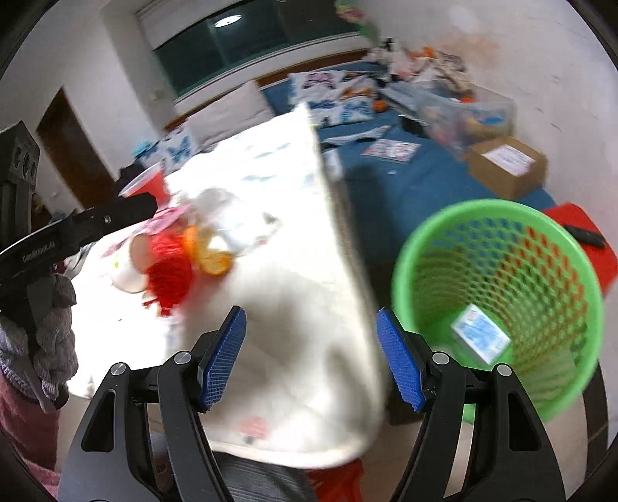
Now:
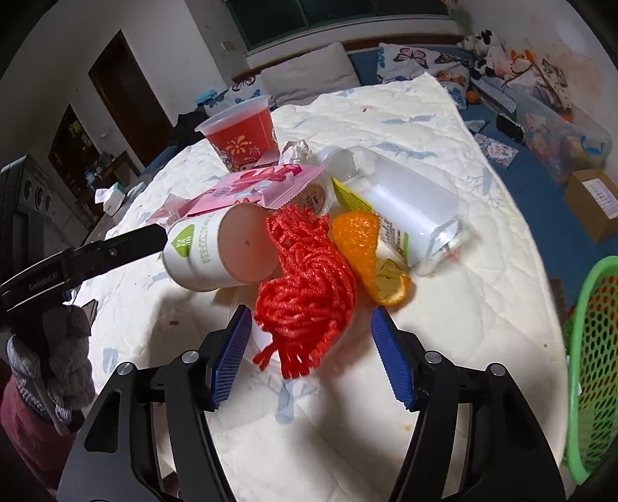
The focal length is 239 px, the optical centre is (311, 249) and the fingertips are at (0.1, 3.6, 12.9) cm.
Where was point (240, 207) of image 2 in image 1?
[139, 235]
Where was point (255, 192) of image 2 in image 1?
[148, 227]
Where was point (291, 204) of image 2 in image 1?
[166, 229]
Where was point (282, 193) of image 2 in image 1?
[162, 224]
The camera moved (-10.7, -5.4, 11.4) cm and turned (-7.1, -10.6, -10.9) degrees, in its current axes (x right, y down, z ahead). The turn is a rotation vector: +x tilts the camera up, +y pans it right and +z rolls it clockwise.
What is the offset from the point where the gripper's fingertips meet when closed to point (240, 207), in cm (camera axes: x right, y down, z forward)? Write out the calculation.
Match in image 1: (139, 235)
Lens distortion: too large to triangulate
Depth by eye ≈ 14.5 cm
Right of the camera ≈ -4.5 cm
Down from the camera ≈ -2.7 cm
Offset = (right, down, depth) − fingertips = (-4.5, -2.7, 14.5) − (0.1, 3.6, 12.9) = (-4.6, -6.3, 1.6) cm
If I closed now, would that point be between the fingertips? no
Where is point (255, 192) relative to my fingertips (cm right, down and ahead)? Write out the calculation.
Match in image 1: (148, 227)
Lens distortion: too large to triangulate
Depth by eye ≈ 16.4 cm
Right of the camera ≈ -4.0 cm
Down from the camera ≈ -4.1 cm
Offset = (right, down, depth) − fingertips = (-4.0, -4.1, 16.4) − (0.1, 3.6, 12.9) = (-4.1, -7.7, 3.5) cm
If I closed now, would that point be between the fingertips? no
